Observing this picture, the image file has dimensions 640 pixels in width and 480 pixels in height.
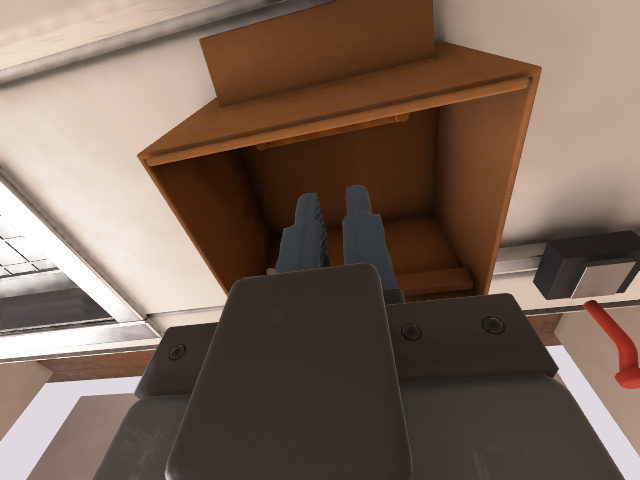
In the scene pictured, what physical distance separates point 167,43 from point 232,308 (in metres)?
0.379

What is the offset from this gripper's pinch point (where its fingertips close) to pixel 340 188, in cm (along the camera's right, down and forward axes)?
(2.1, -5.9, 25.3)

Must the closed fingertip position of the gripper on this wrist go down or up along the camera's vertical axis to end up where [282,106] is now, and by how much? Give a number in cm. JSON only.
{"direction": "up", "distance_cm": 9.0}

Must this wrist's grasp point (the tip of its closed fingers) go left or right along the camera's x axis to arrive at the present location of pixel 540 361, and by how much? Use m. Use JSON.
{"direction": "right", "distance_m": 0.035}

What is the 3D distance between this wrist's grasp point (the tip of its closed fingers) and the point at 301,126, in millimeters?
67

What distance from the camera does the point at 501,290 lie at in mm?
543

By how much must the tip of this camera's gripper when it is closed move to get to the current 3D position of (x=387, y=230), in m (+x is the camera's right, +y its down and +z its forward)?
(0.091, 0.002, 0.259)

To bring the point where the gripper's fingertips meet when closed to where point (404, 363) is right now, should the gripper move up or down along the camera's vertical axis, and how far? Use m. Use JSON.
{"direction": "down", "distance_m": 0.043}

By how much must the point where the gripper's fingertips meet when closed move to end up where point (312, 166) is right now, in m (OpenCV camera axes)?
(-0.019, -0.086, 0.233)

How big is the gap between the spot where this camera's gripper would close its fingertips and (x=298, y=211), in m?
0.028

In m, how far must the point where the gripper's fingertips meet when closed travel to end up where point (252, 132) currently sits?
0.086

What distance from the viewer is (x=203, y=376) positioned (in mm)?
44

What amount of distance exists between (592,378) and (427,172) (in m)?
2.347

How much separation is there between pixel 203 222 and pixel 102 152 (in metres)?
0.253

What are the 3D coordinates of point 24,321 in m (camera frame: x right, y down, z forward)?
(-0.745, 0.205, 0.707)

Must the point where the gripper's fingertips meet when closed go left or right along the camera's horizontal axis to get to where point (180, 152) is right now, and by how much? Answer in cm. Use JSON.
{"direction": "left", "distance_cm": 10.7}

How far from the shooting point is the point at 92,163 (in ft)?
1.330

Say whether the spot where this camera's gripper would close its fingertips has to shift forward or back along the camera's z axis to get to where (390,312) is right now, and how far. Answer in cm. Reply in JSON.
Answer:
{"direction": "back", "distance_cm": 8.6}

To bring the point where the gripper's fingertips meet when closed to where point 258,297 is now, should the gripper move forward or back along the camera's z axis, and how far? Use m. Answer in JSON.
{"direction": "back", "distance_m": 0.103}

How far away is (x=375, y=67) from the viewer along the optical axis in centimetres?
25.4
